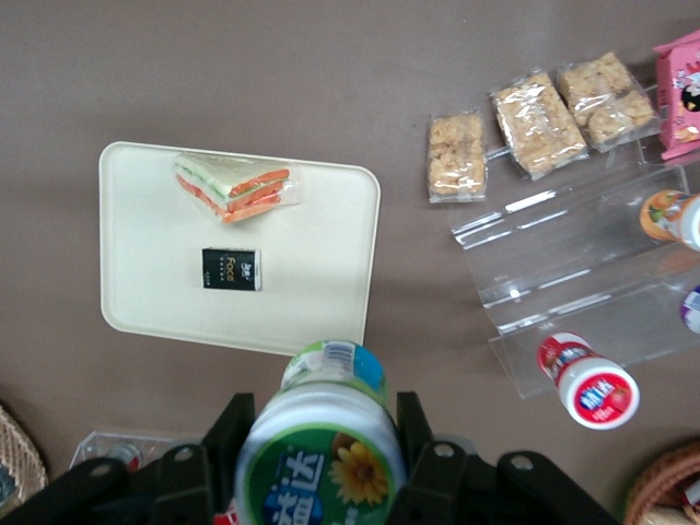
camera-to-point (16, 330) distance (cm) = 63.7
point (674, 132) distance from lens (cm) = 44.4
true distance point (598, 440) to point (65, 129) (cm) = 85.4
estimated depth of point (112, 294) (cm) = 61.0
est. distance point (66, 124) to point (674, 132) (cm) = 74.7
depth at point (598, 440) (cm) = 58.2
